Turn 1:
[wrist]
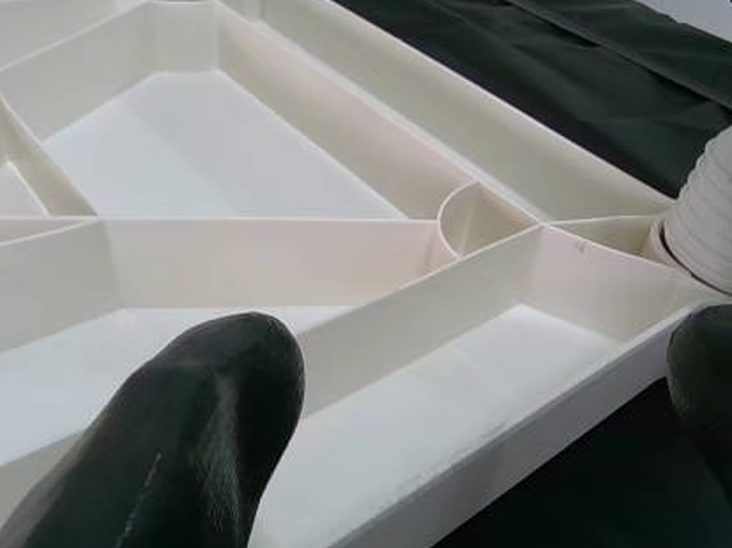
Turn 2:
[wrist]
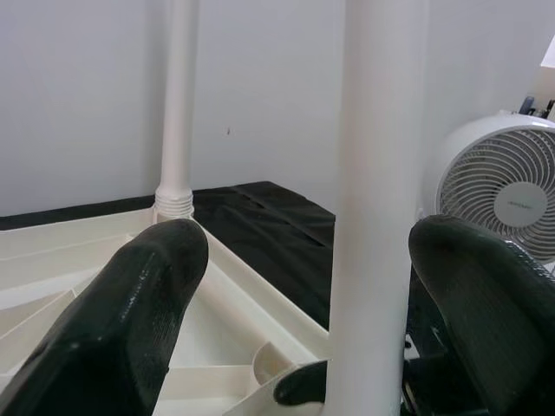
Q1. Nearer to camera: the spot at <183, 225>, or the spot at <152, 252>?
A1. The spot at <152, 252>

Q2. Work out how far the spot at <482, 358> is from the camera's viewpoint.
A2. 0.071 m

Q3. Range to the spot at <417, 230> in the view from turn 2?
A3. 0.097 m

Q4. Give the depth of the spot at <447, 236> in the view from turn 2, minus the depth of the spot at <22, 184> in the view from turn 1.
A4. -0.172 m

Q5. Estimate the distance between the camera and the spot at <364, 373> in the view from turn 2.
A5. 0.153 m

